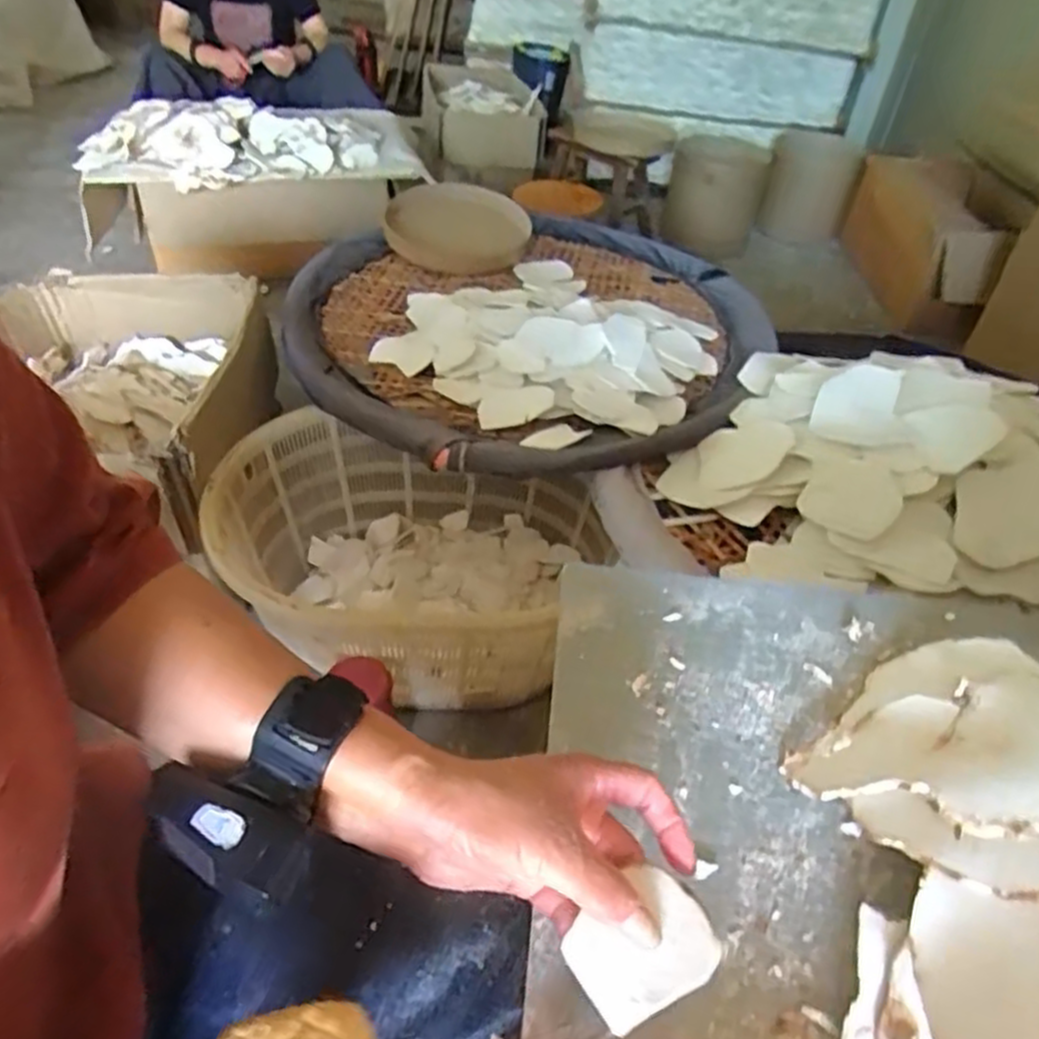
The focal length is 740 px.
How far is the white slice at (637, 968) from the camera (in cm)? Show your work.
Endpoints: (579, 985), (700, 905)
True size ≈ 6.2 cm
Size in pixels = sqrt((700 - 579)^2 + (985 - 905)^2) = 145 px
Distance = focal length * true size / size in pixels = 740 * 6.2 / 145 = 31.6 cm
